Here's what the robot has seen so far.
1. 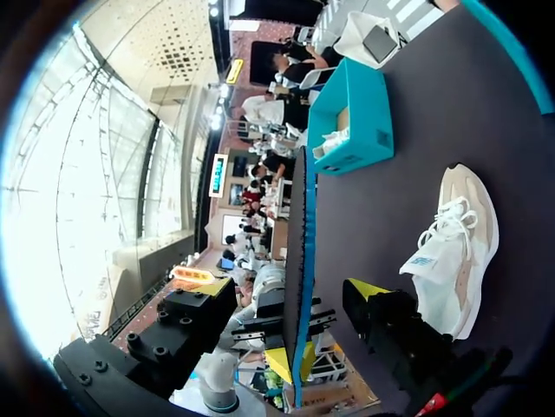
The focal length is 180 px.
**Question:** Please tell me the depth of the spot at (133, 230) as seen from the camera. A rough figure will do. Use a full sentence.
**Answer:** The depth of the spot at (133, 230) is 13 feet.

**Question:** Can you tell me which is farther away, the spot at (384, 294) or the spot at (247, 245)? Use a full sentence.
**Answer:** In terms of distance to the camera, between the spot at (384, 294) and the spot at (247, 245) the larger belongs to the spot at (247, 245).

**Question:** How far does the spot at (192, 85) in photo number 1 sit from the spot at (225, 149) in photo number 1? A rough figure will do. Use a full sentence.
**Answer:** Measured point to point, the spot at (225, 149) in photo number 1 and the spot at (192, 85) in photo number 1 are 9 feet apart.

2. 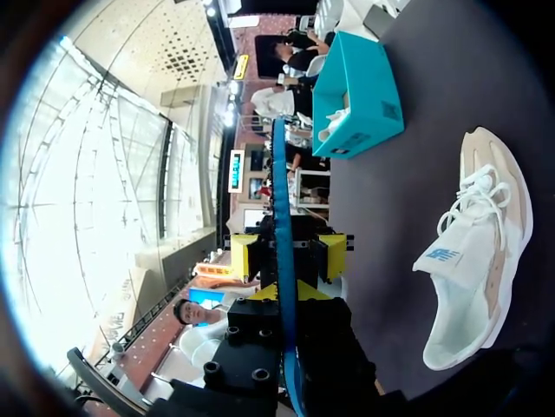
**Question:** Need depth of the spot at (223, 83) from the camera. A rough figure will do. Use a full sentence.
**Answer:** The distance from the camera to the spot at (223, 83) is 16 feet.

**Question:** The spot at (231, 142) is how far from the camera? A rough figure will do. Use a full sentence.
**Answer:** The spot at (231, 142) sits 21 feet from the camera.

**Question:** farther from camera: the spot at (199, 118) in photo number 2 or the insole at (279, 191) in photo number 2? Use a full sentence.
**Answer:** Given the spot at (199, 118) in photo number 2 and the insole at (279, 191) in photo number 2, the farther one from the lens is the spot at (199, 118) in photo number 2.

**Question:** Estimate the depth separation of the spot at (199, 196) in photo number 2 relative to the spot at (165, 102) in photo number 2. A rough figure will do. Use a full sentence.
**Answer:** The spot at (199, 196) in photo number 2 is more remote from the camera than the spot at (165, 102) in photo number 2 by 7 feet.

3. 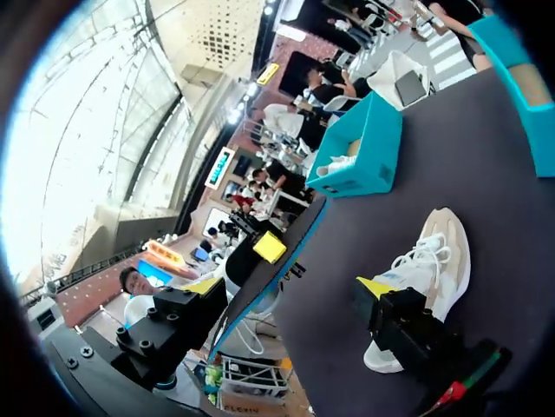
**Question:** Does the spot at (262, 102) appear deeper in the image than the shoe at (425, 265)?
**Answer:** Yes

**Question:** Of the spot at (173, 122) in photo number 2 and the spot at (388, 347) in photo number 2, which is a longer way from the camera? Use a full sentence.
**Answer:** For the spot at (173, 122) in photo number 2 versus the spot at (388, 347) in photo number 2, the deeper object is the spot at (173, 122) in photo number 2.

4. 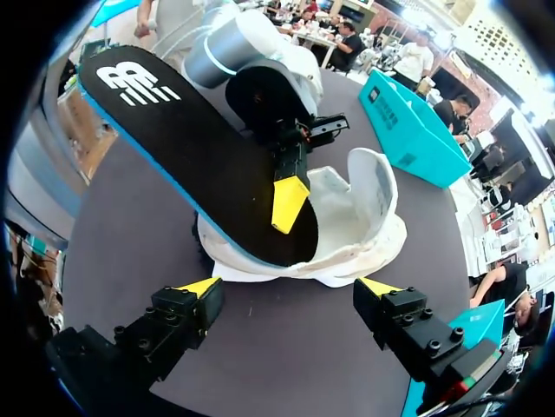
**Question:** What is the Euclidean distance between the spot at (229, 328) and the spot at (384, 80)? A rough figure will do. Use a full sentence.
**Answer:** The direct distance between the spot at (229, 328) and the spot at (384, 80) works out to 2 feet.

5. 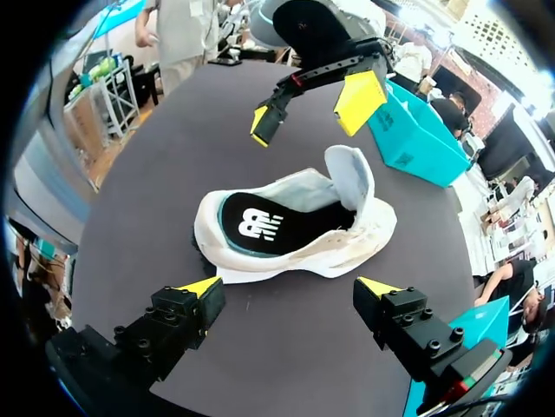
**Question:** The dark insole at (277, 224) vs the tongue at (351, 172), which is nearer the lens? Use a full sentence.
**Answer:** When the dark insole at (277, 224) and the tongue at (351, 172) are compared by distance to the camera, the closer is the tongue.

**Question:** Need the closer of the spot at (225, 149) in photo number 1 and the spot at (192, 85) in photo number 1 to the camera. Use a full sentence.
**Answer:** Of the two, the spot at (225, 149) in photo number 1 and the spot at (192, 85) in photo number 1, the one nearest the camera is the spot at (192, 85) in photo number 1.

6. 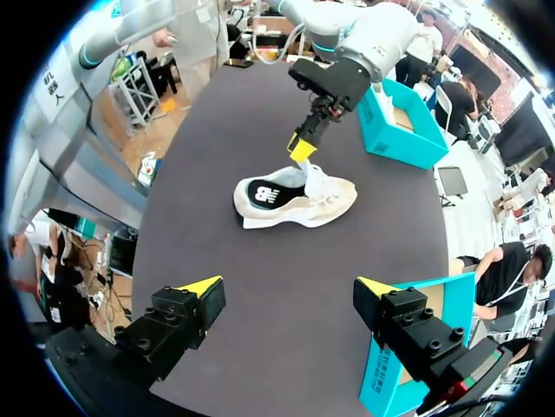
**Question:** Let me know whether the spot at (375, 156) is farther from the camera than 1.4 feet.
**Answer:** Yes

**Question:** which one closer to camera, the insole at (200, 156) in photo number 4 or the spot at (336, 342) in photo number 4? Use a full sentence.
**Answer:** From the camera's viewpoint, the closer of the insole at (200, 156) in photo number 4 and the spot at (336, 342) in photo number 4 is the insole at (200, 156) in photo number 4.

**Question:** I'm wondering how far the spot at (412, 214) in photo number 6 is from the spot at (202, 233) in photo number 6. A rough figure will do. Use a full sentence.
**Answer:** The distance of the spot at (202, 233) in photo number 6 from the spot at (412, 214) in photo number 6 is about 2 feet.

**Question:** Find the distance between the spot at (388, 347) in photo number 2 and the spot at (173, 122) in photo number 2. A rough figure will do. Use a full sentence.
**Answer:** The real-world distance between the spot at (388, 347) in photo number 2 and the spot at (173, 122) in photo number 2 is approximately 24 feet.

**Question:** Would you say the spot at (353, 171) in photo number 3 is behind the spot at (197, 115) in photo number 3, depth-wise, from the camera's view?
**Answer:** No

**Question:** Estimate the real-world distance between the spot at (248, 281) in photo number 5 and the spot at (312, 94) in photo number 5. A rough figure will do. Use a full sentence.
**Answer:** From the spot at (248, 281) in photo number 5 to the spot at (312, 94) in photo number 5 it is 2 feet.

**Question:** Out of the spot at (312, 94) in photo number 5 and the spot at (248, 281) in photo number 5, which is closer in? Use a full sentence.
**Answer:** In the depth comparison of the spot at (312, 94) in photo number 5 and the spot at (248, 281) in photo number 5, the closer one is the spot at (248, 281) in photo number 5.

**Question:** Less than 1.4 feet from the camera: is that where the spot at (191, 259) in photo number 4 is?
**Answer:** Yes

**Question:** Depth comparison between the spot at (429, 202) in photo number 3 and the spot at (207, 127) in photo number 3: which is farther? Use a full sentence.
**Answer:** Checking the spot at (429, 202) in photo number 3 against the spot at (207, 127) in photo number 3, the farther from the camera turns out to be the spot at (207, 127) in photo number 3.

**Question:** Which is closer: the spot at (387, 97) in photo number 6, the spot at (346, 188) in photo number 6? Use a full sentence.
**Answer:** In the comparison between the spot at (387, 97) in photo number 6 and the spot at (346, 188) in photo number 6, the closer to the camera is the spot at (346, 188) in photo number 6.

